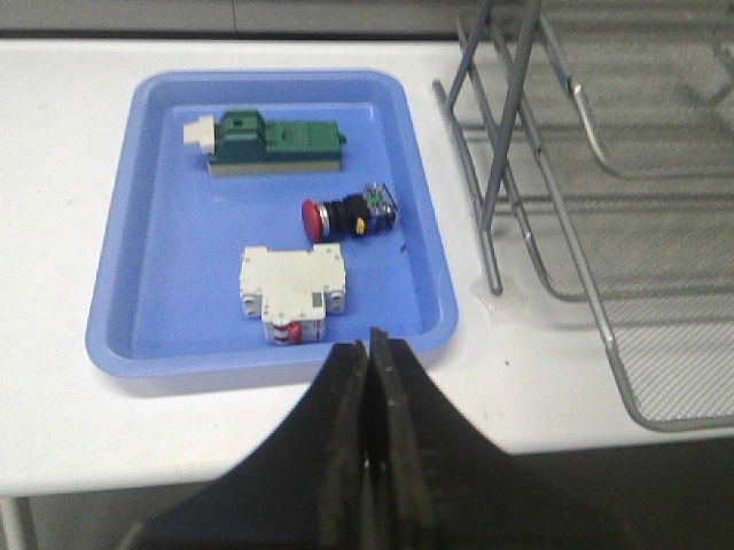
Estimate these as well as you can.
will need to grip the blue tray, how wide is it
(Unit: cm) 25.7 cm
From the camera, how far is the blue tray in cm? 42.4 cm
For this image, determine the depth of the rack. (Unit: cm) 50.3 cm
